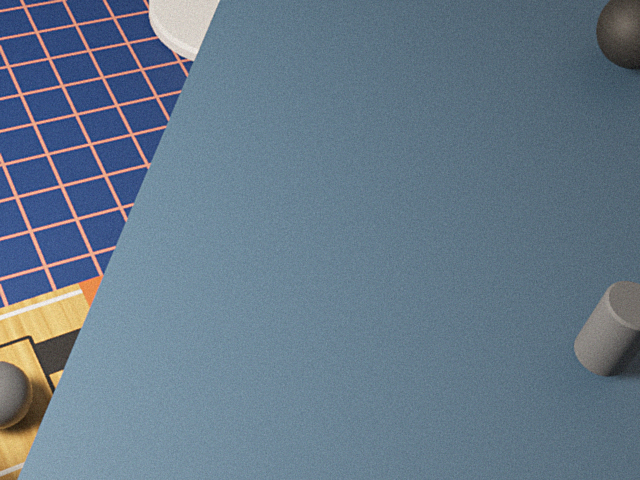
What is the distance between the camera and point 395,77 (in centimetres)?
50.4

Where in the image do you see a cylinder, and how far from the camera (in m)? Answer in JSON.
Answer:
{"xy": [611, 331], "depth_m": 0.393}

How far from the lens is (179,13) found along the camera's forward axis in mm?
860

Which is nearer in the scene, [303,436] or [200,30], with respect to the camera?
[303,436]

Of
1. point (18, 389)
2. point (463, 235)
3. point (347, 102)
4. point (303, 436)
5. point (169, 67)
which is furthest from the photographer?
point (169, 67)

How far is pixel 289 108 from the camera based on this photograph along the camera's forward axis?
0.479 meters

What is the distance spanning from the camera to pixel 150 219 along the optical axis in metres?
0.426

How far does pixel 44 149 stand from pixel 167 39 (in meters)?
0.147

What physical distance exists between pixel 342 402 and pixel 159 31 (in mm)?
534

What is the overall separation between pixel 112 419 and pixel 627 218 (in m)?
0.246

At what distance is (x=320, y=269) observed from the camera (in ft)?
1.392

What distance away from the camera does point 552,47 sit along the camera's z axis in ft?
1.765

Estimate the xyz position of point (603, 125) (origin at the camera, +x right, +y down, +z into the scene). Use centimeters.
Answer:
(13.7, -5.5, 50.7)

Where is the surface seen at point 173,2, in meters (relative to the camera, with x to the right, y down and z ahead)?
(-0.121, -0.197, 0.868)

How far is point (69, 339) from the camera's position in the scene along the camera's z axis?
0.669 metres

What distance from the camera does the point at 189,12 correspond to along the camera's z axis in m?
0.863

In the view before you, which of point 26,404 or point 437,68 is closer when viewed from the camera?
point 437,68

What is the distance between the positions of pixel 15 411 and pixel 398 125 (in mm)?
286
